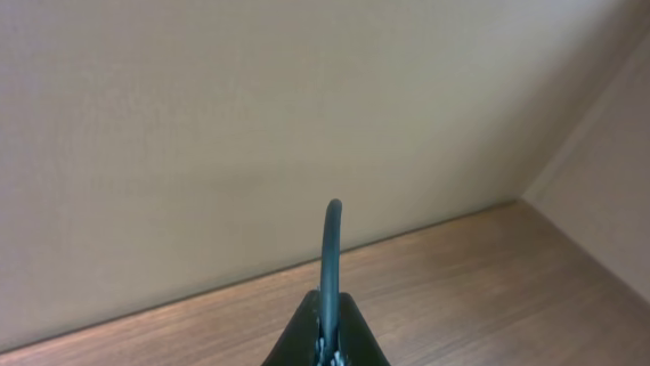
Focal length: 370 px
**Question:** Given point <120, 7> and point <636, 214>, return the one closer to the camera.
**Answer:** point <120, 7>

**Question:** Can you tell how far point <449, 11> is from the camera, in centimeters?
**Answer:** around 45.3cm

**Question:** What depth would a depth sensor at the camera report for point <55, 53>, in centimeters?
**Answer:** around 28.9cm

